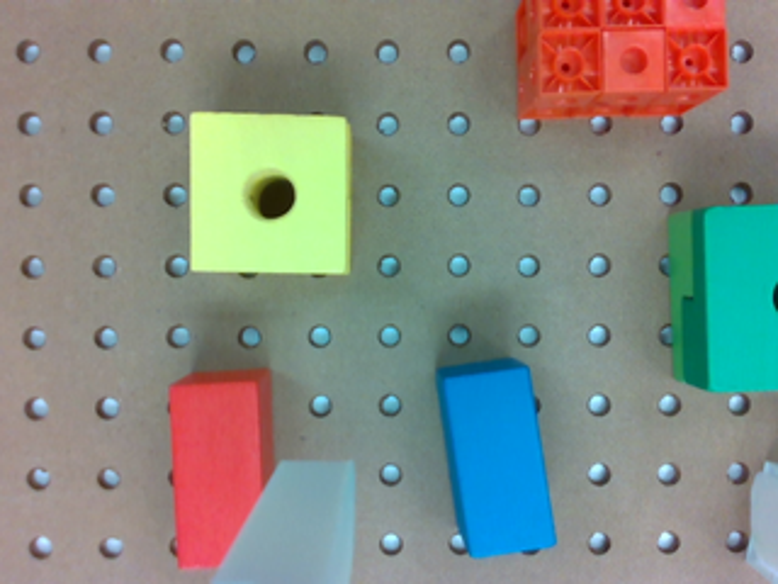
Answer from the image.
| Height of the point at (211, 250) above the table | 32 millimeters |
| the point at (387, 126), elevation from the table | 0 millimeters |
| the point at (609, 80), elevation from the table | 39 millimeters |
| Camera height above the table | 269 millimeters |
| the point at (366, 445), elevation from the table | 0 millimeters |
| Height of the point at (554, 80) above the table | 36 millimeters |
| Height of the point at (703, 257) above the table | 29 millimeters |
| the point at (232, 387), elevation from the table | 31 millimeters |
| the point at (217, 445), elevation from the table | 30 millimeters |
